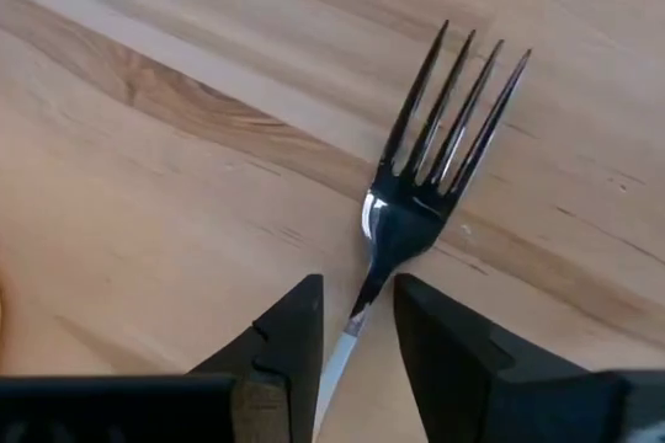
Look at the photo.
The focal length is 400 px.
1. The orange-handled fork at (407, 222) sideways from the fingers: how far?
Right 0.9 centimeters
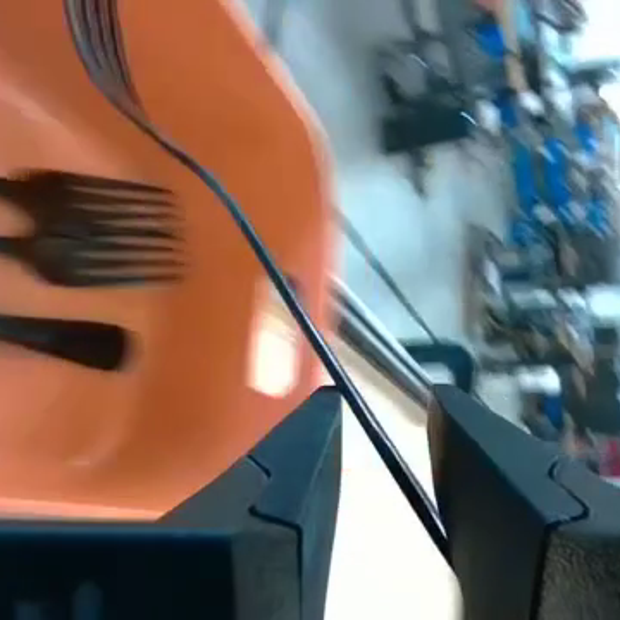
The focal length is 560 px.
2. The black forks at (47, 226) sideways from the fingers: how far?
Left 10.8 centimeters
